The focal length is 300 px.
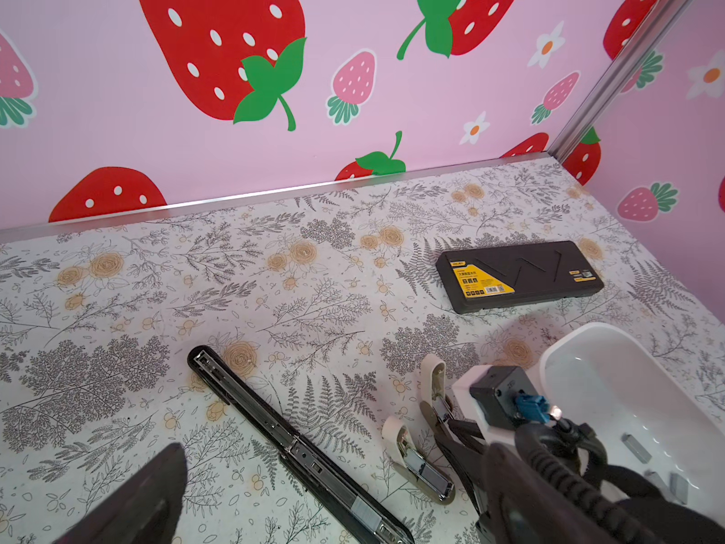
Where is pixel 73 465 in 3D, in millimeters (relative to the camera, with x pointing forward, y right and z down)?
(261, -278, 173)

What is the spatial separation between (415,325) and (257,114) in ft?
1.172

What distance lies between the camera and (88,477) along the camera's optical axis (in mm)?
259

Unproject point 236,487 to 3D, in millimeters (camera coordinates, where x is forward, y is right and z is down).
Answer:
(281, -124, 198)

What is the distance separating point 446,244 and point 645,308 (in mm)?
330

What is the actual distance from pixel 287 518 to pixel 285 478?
31 mm

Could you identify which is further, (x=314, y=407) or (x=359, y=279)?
(x=359, y=279)

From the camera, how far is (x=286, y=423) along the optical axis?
0.977 ft

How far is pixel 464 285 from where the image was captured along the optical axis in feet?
1.449

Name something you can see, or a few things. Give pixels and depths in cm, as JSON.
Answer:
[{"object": "white tray", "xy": [612, 366], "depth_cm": 41.4}, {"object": "staples", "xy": [636, 449], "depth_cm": 38.3}]

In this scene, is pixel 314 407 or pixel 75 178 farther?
pixel 75 178

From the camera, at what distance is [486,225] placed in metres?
0.561

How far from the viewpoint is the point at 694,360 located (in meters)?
0.485

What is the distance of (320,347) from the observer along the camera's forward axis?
37.5 centimetres

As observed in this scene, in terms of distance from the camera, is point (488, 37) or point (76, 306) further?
point (488, 37)

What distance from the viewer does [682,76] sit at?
58.8 cm

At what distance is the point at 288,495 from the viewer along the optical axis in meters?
0.286

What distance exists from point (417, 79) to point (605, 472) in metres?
0.504
